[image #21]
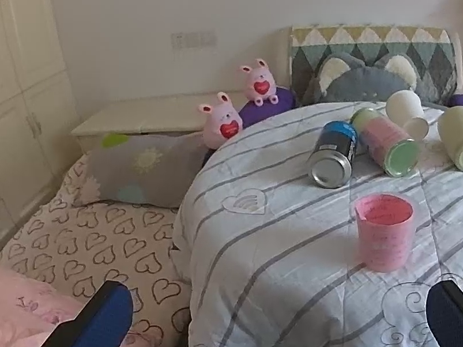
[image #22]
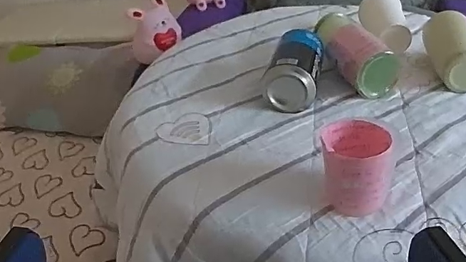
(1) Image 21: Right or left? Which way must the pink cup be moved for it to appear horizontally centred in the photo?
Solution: Left
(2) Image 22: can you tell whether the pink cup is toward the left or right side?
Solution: Right
